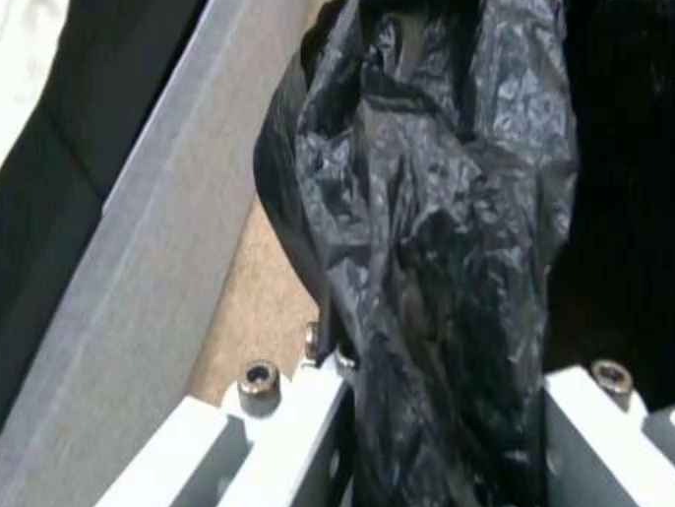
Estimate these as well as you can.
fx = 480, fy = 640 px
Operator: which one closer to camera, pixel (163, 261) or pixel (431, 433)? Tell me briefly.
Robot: pixel (431, 433)
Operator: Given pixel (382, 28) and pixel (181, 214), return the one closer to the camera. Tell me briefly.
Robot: Pixel (382, 28) is nearer.
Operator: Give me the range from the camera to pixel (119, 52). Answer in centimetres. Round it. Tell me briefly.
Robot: 47 centimeters or so.
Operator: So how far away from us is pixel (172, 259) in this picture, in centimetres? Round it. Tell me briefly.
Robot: The camera is 52 centimeters from pixel (172, 259).
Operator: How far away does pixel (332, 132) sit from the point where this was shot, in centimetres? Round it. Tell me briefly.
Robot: Close to 11 centimeters.
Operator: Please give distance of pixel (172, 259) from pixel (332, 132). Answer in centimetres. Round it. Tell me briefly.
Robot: Estimated: 45 centimeters.
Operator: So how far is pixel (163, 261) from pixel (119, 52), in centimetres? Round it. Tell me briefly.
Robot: I'd say 16 centimeters.
